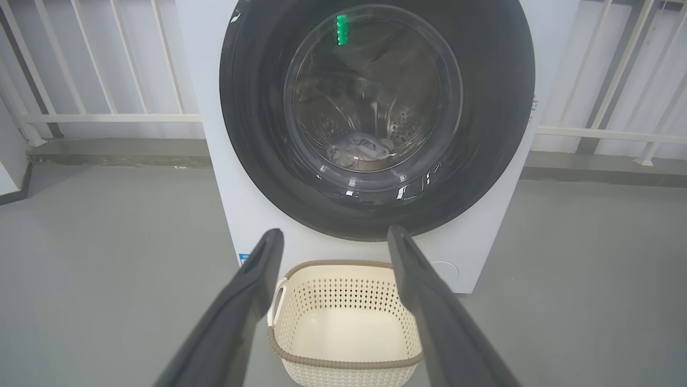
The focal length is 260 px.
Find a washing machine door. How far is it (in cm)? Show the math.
Position in the image: (257, 107)
Edges: (224, 120), (526, 120)
Apparent size = 526 - 224 = 302 px
Real size: about 46.0 cm
Distance = focal length * real size / apparent size = 260 * 46.0 / 302 = 39.6 cm
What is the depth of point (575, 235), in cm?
87.6
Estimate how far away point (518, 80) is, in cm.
35.8
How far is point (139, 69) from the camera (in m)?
1.13
